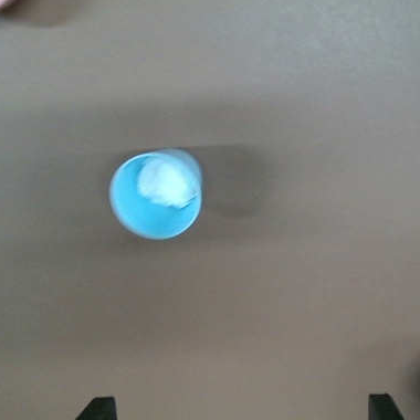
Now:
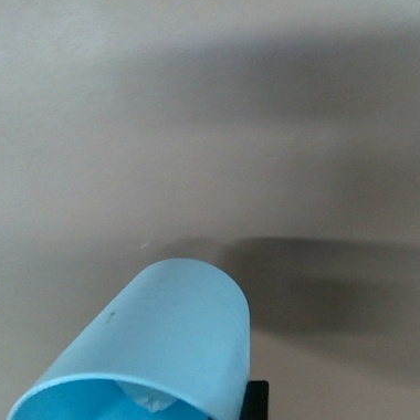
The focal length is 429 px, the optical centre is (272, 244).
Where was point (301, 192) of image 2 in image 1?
[199, 153]
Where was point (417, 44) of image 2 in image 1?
[244, 94]
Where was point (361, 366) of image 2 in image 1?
[228, 239]
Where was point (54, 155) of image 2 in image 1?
[66, 133]
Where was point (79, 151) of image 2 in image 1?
[82, 132]
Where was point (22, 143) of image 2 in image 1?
[46, 126]
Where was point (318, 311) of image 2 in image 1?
[207, 211]
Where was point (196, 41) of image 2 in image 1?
[153, 85]
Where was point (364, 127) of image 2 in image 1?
[226, 125]
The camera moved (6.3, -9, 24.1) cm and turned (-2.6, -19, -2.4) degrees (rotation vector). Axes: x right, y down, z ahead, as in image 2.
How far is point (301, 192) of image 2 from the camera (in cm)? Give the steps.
In image 1: (199, 153)
Lens distortion: small
With the camera's turn undone = (199, 153) rotated by (2.6, 19, 2.4) degrees = (347, 132)
Shift in y = 132 − 192 = -60 px
Pixels from centre = 132 − 244 = -112 px
Depth = (focal length × move down − pixels from centre × move ahead) / shift = (429 × (-9) − (-112) × 24.1) / (-60) = (-3861 − (-2699.2)) / (-60) = -1161.8 / (-60) = 19.4 cm
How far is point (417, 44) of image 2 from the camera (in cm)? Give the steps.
In image 1: (244, 94)
Lens distortion: small
With the camera's turn undone = (244, 94) rotated by (2.6, 19, 2.4) degrees = (397, 68)
Shift in y = 68 − 44 = 24 px
Pixels from centre = 68 − 244 = -176 px
Depth = (focal length × move down − pixels from centre × move ahead) / shift = (429 × (-9) − (-176) × 24.1) / 24 = (-3861 − (-4241.6)) / 24 = 380.6 / 24 = 15.9 cm
